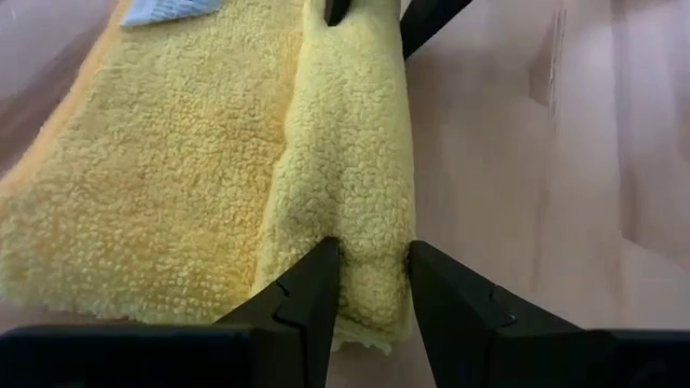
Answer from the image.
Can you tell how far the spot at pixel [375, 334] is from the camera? 9.8 cm.
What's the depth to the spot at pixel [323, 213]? 10.2 cm.
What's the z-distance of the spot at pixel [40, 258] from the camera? 9.7 cm.
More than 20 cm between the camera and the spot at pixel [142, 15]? No.
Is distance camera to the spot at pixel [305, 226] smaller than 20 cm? Yes.
